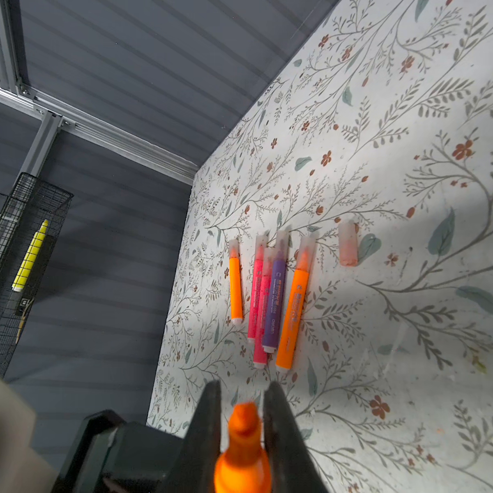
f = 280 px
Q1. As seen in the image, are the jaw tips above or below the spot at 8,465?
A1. above

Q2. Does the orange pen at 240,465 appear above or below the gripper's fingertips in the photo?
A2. below

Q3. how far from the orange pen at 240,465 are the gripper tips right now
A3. 3.2 cm

